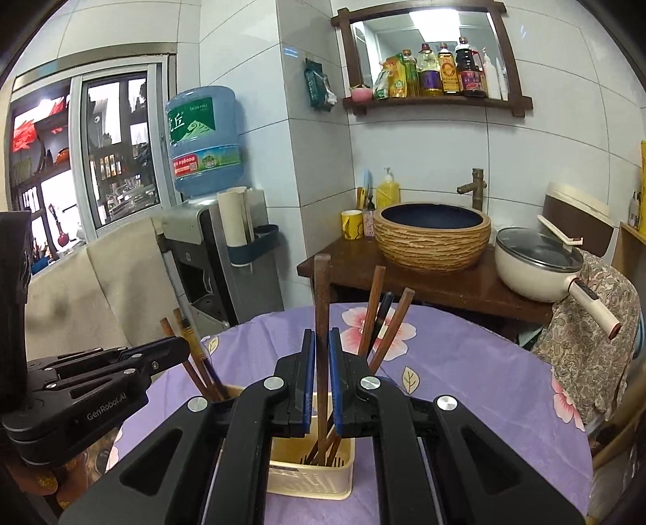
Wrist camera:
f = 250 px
The camera is separated from the cream plastic utensil caddy at (311, 477) by 0.147 meters.
Looking through the camera, the point at (215, 395) is about 0.199 meters away.
The depth of the point at (299, 413) is 0.067 meters.
In the real scene, the point at (299, 413) and the cream plastic utensil caddy at (311, 477) are separated by 0.144 meters, point to point.
